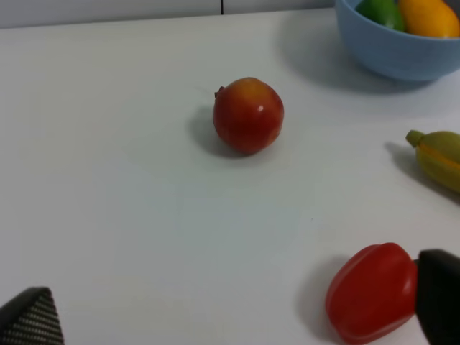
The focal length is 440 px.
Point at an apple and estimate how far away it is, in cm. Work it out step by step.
Position in the image: (248, 116)
Opposite edges: (233, 82), (263, 148)
Size in the image = √((263 − 233)² + (148 − 82)²) = 72 px
True size ≈ 7.3 cm
Distance = focal length × true size / size in the image = 440 × 7.3 / 72 = 44.6 cm
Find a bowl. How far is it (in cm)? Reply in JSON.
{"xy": [399, 54], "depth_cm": 45.8}
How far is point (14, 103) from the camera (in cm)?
51.5
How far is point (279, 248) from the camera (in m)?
0.389
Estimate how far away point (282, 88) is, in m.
0.535
